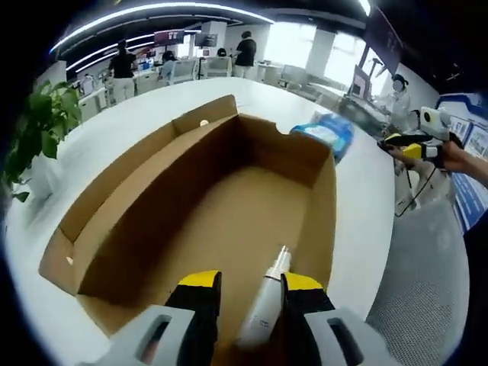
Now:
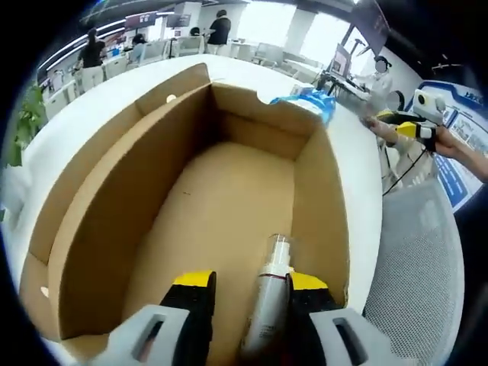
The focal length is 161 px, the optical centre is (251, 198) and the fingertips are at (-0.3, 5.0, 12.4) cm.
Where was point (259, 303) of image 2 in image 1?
[255, 300]
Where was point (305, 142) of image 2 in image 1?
[317, 169]
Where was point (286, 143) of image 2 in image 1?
[301, 169]
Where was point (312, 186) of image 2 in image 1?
[317, 207]
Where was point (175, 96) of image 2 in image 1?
[208, 121]
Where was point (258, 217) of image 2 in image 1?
[271, 230]
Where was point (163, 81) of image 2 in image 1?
[196, 108]
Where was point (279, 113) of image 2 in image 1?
[295, 143]
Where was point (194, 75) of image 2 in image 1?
[223, 105]
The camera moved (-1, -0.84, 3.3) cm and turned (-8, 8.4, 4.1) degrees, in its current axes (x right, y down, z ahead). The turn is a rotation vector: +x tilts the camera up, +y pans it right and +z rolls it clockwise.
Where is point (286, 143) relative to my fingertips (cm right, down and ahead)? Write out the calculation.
Match in image 1: (301, 169)
Lens distortion: too large to triangulate
Estimated depth ≈ 21.7 cm
Right of the camera ≈ 5.0 cm
Down from the camera ≈ -7.8 cm
Offset = (right, down, depth) − fingertips = (5.0, -7.8, 21.7) − (-0.3, 5.0, 12.4) = (5.3, -12.8, 9.3) cm
Between the fingers? no
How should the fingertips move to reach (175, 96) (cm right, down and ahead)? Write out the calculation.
Match in image 1: (208, 121)
Lens distortion: too large to triangulate
Estimated depth ≈ 18.5 cm
Right of the camera ≈ -11.3 cm
Down from the camera ≈ -15.2 cm
Offset = (right, down, depth) − fingertips = (-11.3, -15.2, 18.5) − (-0.3, 5.0, 12.4) = (-11.0, -20.2, 6.1) cm
Between the fingers? no
